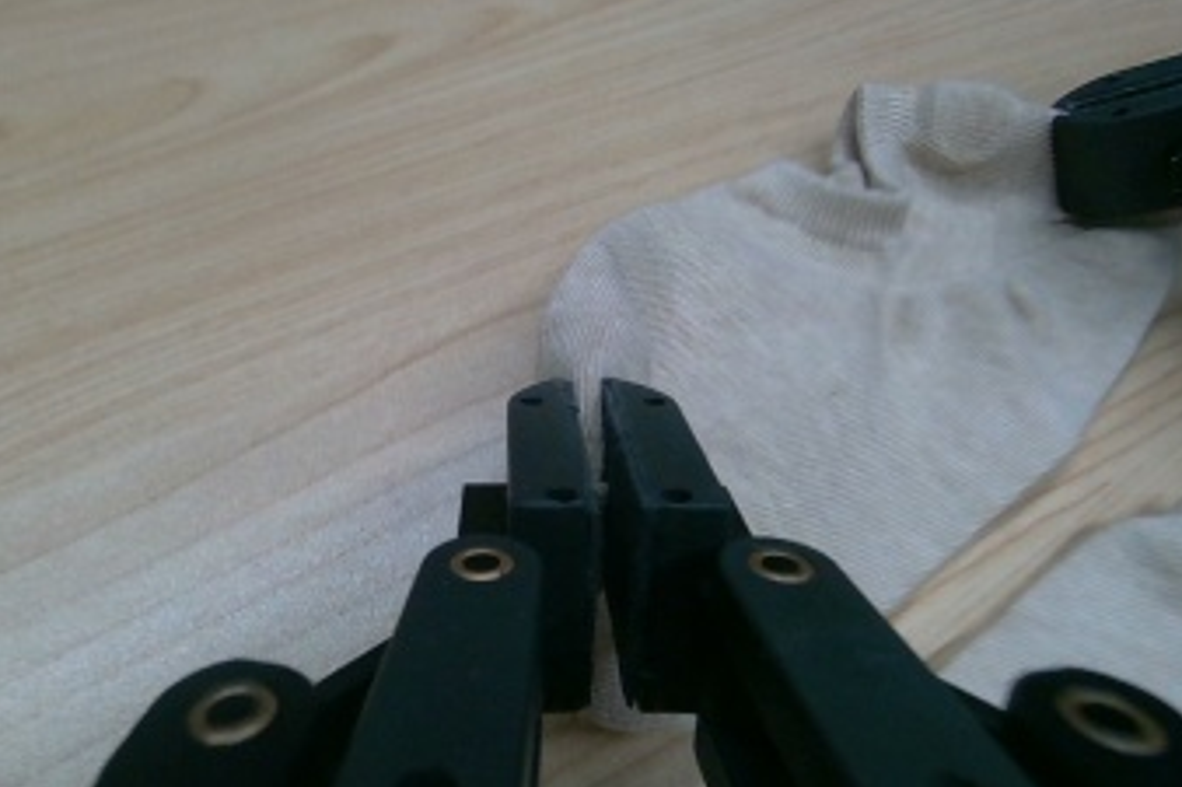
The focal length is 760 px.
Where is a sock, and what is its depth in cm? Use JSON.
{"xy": [883, 323], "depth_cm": 15.0}
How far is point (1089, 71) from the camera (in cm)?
22.1
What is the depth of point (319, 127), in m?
0.177
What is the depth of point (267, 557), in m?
0.119
